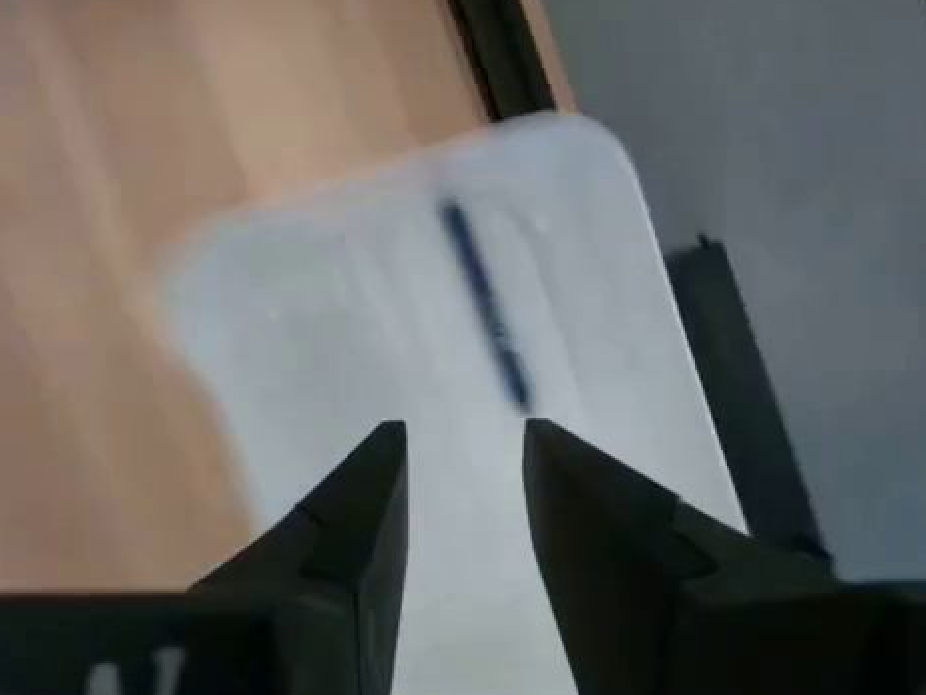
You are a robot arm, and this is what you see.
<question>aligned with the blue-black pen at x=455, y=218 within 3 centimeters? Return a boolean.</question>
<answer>true</answer>
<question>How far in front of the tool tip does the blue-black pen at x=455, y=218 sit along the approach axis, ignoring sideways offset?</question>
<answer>about 15.9 centimeters</answer>
